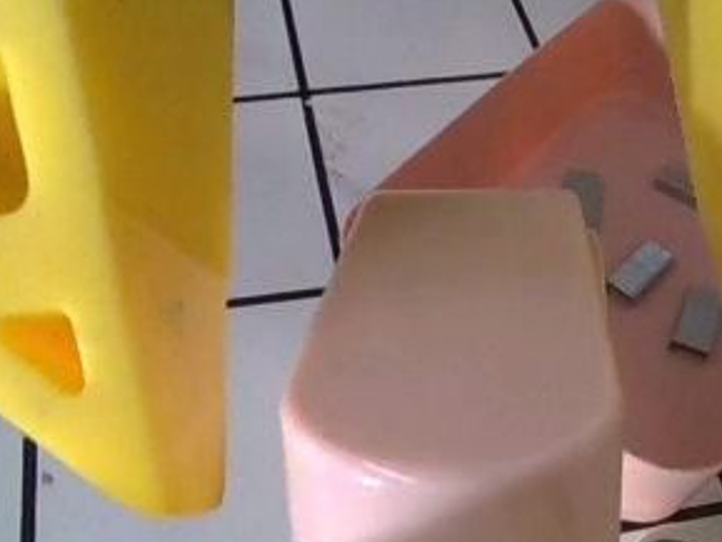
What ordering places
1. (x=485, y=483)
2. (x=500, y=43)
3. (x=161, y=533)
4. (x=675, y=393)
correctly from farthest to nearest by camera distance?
1. (x=500, y=43)
2. (x=675, y=393)
3. (x=161, y=533)
4. (x=485, y=483)

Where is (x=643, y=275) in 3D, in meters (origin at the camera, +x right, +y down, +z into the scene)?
(0.096, 0.002, 0.330)

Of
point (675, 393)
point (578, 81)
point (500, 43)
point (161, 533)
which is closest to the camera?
point (161, 533)

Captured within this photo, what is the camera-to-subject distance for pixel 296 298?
33.0 cm

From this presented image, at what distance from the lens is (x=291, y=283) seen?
33.4 centimetres

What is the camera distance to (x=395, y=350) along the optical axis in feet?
0.207

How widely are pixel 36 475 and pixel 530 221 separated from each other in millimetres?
244

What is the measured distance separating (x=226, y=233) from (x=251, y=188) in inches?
10.55

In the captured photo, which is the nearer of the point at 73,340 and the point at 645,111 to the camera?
the point at 73,340

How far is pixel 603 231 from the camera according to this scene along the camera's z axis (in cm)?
34.6

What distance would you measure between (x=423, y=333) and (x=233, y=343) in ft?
0.846

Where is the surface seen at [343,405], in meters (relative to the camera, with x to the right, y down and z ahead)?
(-0.001, 0.008, 0.058)

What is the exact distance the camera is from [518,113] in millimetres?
351

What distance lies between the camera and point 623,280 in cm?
32.8

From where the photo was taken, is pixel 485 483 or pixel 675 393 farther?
pixel 675 393

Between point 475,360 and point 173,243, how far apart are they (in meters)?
0.029

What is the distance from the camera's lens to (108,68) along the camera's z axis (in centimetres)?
6.8

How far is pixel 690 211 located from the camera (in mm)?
353

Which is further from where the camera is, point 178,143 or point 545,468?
point 178,143

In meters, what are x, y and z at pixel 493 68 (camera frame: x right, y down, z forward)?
(0.055, -0.083, 0.406)

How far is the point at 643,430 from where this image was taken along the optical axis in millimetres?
295

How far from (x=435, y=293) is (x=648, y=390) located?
253mm
